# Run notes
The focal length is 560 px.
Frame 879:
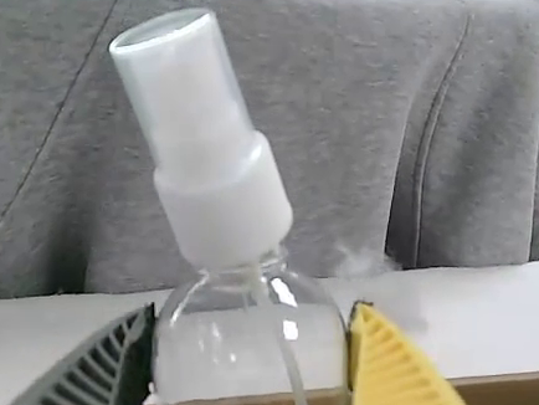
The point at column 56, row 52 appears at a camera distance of 28.6 centimetres.
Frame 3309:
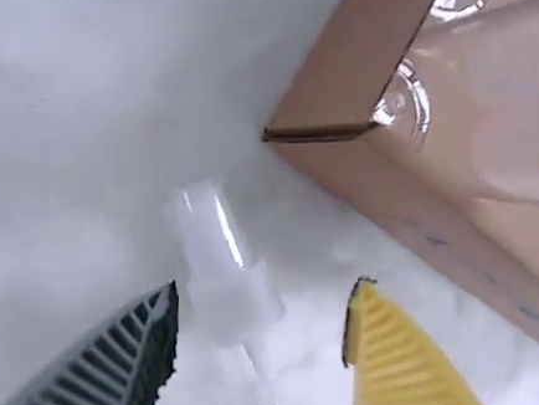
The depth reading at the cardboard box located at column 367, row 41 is 14.5 centimetres.
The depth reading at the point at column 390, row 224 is 17.7 centimetres.
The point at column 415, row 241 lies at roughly 17.9 centimetres from the camera.
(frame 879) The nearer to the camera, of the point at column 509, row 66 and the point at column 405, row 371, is the point at column 405, row 371.
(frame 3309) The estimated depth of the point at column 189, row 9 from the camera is 16.1 centimetres.
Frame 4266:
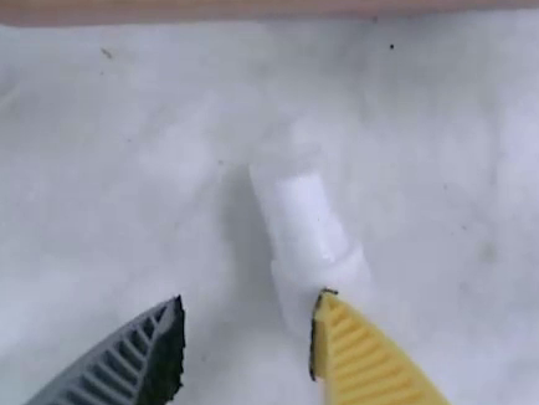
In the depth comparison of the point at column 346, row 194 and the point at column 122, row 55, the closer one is the point at column 122, row 55.
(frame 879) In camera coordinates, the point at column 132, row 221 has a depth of 33.1 centimetres.
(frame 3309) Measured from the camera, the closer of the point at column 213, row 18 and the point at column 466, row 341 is the point at column 213, row 18.
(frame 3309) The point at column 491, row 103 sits 20.3 centimetres from the camera.
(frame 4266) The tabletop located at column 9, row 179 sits 14.3 centimetres from the camera.
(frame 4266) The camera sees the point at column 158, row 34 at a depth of 14.1 centimetres.
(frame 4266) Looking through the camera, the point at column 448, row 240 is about 17.4 centimetres away.
